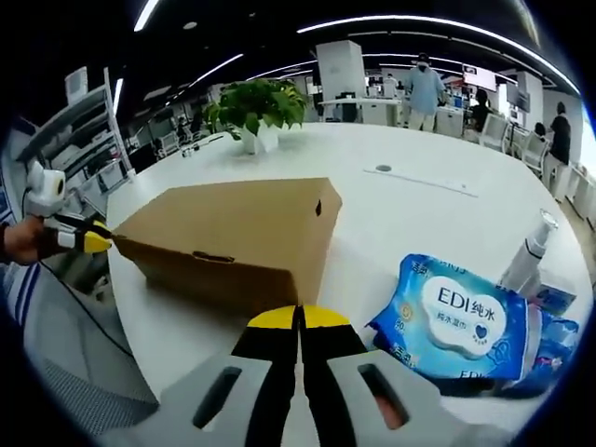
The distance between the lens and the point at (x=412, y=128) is 2.163 m.
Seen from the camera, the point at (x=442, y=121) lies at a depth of 1.894 m.
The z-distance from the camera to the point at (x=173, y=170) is 0.821 m.
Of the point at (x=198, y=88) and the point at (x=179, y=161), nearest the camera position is the point at (x=179, y=161).
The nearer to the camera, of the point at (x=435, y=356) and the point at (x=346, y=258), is the point at (x=435, y=356).
